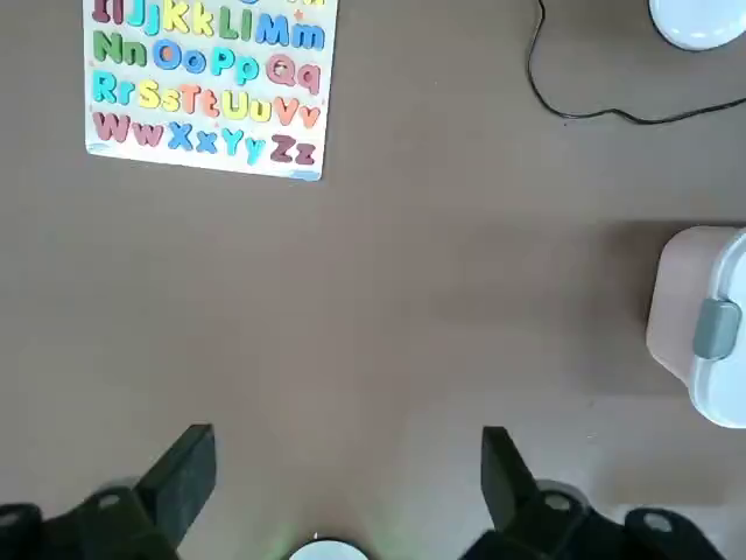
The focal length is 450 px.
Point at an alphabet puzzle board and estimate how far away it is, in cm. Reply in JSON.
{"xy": [213, 84], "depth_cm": 55.3}
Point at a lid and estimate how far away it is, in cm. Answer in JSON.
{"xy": [718, 370], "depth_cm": 48.9}
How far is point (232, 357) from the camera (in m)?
0.641
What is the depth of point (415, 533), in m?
0.717
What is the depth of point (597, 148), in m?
0.579
